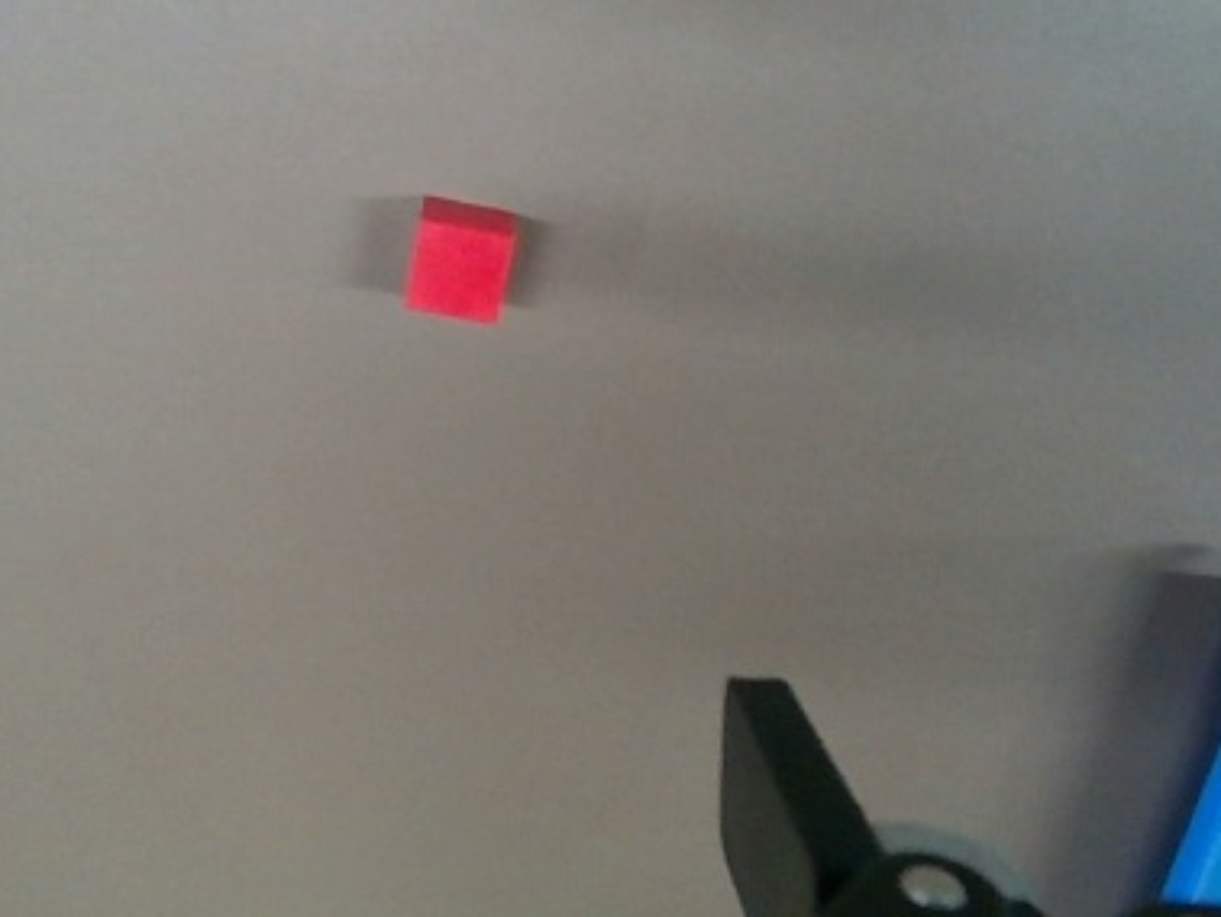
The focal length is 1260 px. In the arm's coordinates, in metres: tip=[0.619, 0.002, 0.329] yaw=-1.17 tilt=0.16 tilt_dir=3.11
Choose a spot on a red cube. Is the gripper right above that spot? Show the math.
Red cube: pixel (460, 259)
Going straight down, the gripper lands at: (462, 268)
Gap right in the picture ≈ -0.001 m
Gap up in the picture ≈ 0.004 m
Picture right, in the arm's axes = (cos(yaw), sin(yaw)) = (cos(-1.17), sin(-1.17)) = (0.390, -0.921)
Picture up, in the arm's axes = (-sin(yaw), cos(yaw)) = (0.921, 0.390)
Move = gap right × picture right + gap up × picture up = -0.001 × (0.390, -0.921) + 0.004 × (0.921, 0.390) = (0.003, 0.002) m
Target = tip + move = (0.619, 0.002) + (0.003, 0.002) = (0.622, 0.004) m
Distance to move = √(0.003² + 0.002²) = 0.004 m
Lined up (within 0.02 m)? 0.004 < 0.02, so yes
